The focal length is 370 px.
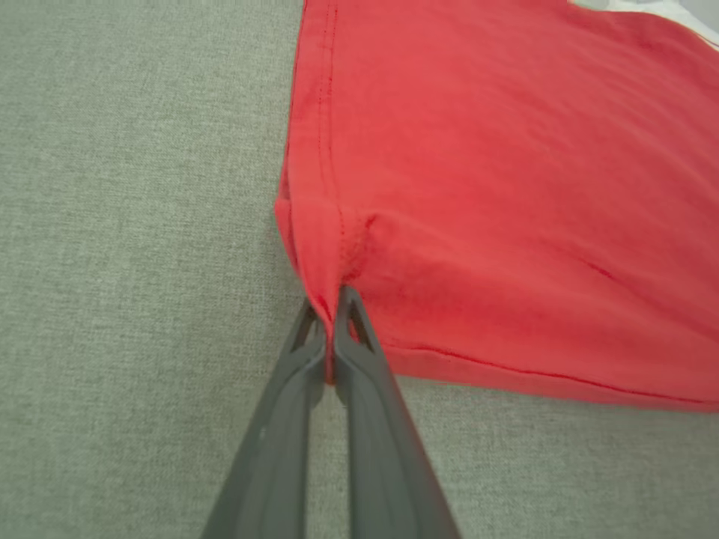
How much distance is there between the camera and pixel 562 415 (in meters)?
0.139

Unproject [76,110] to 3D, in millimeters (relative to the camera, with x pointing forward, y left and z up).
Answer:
(141, 122, 69)

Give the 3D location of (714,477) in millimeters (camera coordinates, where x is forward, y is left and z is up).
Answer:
(148, -139, -82)

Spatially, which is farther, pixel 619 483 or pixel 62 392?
pixel 619 483

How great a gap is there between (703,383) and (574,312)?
65 millimetres

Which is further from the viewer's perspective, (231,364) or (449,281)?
(449,281)

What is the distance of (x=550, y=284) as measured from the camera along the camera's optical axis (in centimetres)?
15.6

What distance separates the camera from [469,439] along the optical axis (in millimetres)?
129

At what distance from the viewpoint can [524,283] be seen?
0.151 metres

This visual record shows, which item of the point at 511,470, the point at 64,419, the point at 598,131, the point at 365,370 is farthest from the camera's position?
the point at 598,131

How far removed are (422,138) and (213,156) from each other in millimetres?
96

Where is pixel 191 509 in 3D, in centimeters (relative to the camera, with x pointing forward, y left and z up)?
(10.5, 5.1, -7.3)

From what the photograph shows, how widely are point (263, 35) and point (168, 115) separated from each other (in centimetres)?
7.4

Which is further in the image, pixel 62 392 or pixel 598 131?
pixel 598 131

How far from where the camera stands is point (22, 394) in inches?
4.02

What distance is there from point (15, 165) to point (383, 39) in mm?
188

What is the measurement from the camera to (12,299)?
0.358 feet

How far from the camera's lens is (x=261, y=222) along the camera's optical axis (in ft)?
0.450

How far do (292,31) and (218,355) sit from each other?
0.175m

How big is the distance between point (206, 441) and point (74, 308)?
0.206 feet

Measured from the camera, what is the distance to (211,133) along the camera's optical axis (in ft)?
0.487

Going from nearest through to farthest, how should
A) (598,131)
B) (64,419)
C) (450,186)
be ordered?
(64,419), (450,186), (598,131)

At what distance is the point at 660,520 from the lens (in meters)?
0.139
